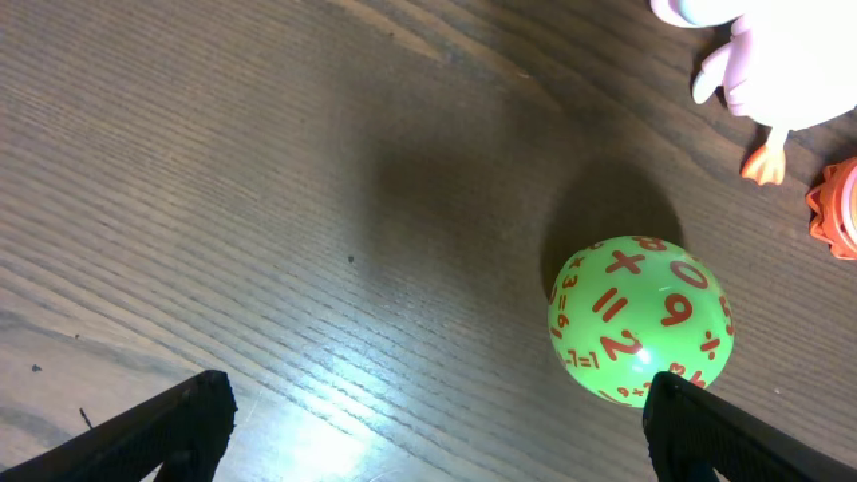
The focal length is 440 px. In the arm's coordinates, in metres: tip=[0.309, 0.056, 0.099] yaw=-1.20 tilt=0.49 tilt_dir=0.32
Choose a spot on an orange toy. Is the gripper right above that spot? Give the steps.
Orange toy: at (832, 200)
Going straight down, the gripper lands at: (423, 320)
Gap right in the picture ≈ 0.185 m
Gap up in the picture ≈ 0.057 m
Picture right, in the arm's axes = (cos(yaw), sin(yaw)) = (cos(-1.20), sin(-1.20)) = (0.362, -0.932)
Picture up, in the arm's axes = (-sin(yaw), cos(yaw)) = (0.932, 0.362)
Move = gap right × picture right + gap up × picture up = 0.185 × (0.362, -0.932) + 0.057 × (0.932, 0.362) = (0.120, -0.152) m
Target = tip + move = (0.309, 0.056) + (0.120, -0.152) = (0.429, -0.096) m
Distance to move = √(0.120² + (-0.152)²) = 0.194 m
Lined up (within 0.02 m)? 0.194 ≥ 0.02, so no
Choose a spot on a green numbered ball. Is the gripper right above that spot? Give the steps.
Green numbered ball: at (640, 323)
Going straight down, the gripper lands at: (423, 320)
Gap right in the picture ≈ 0.072 m
Gap up in the picture ≈ 0.008 m
Picture right, in the arm's axes = (cos(yaw), sin(yaw)) = (cos(-1.20), sin(-1.20)) = (0.362, -0.932)
Picture up, in the arm's axes = (-sin(yaw), cos(yaw)) = (0.932, 0.362)
Move = gap right × picture right + gap up × picture up = 0.072 × (0.362, -0.932) + 0.008 × (0.932, 0.362) = (0.034, -0.064) m
Target = tip + move = (0.309, 0.056) + (0.034, -0.064) = (0.343, -0.008) m
Distance to move = √(0.034² + (-0.064)²) = 0.072 m
Lined up (within 0.02 m)? 0.072 ≥ 0.02, so no
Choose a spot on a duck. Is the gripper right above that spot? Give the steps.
Duck: at (784, 67)
Going straight down, the gripper lands at: (423, 320)
Gap right in the picture ≈ 0.144 m
Gap up in the picture ≈ 0.107 m
Picture right, in the arm's axes = (cos(yaw), sin(yaw)) = (cos(-1.20), sin(-1.20)) = (0.362, -0.932)
Picture up, in the arm's axes = (-sin(yaw), cos(yaw)) = (0.932, 0.362)
Move = gap right × picture right + gap up × picture up = 0.144 × (0.362, -0.932) + 0.107 × (0.932, 0.362) = (0.152, -0.095) m
Target = tip + move = (0.309, 0.056) + (0.152, -0.095) = (0.461, -0.039) m
Distance to move = √(0.152² + (-0.095)²) = 0.179 m
Lined up (within 0.02 m)? 0.179 ≥ 0.02, so no
